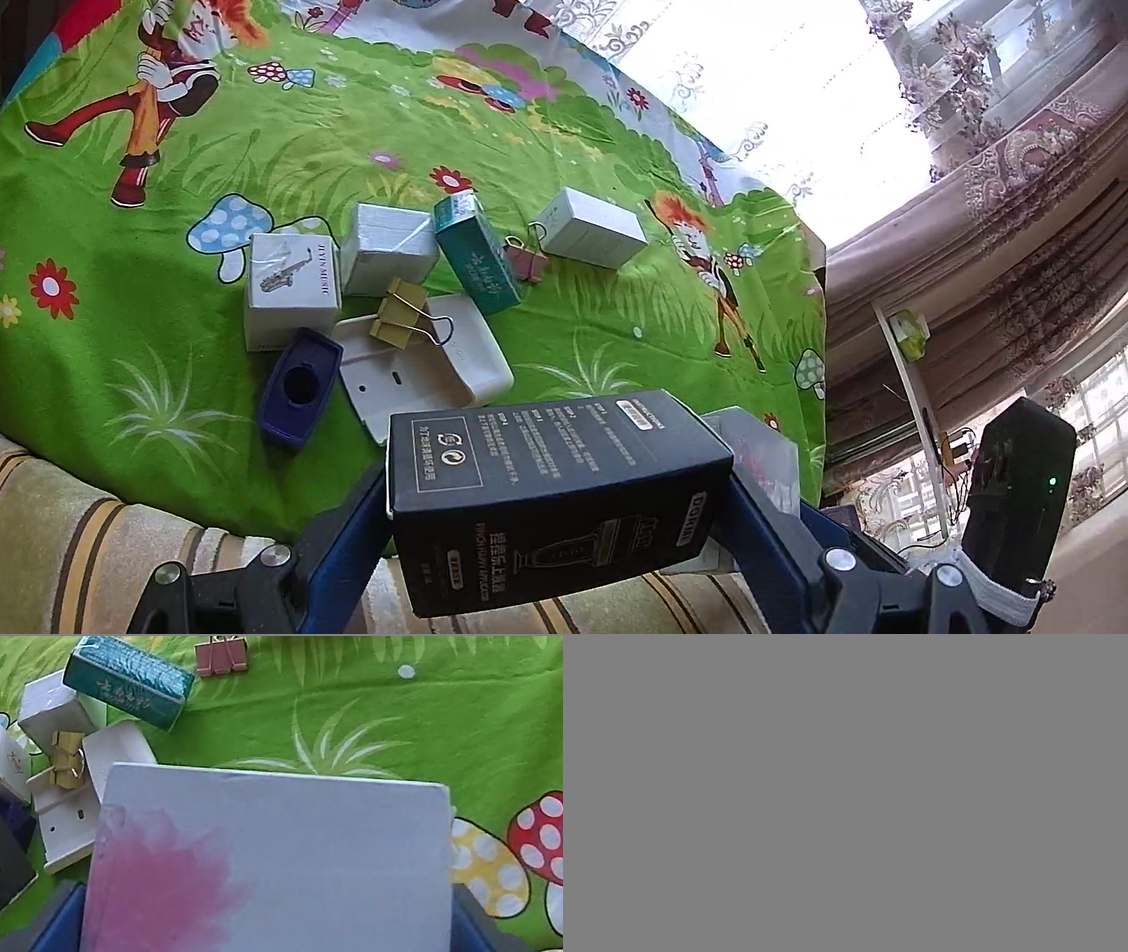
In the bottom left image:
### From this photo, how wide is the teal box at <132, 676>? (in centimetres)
3.6 cm.

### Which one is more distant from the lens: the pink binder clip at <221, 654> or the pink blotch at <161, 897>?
The pink binder clip.

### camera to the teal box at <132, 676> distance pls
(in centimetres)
24.0 cm.

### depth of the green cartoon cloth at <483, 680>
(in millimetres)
249 mm.

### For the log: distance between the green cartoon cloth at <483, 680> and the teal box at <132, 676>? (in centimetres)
20.1 cm.

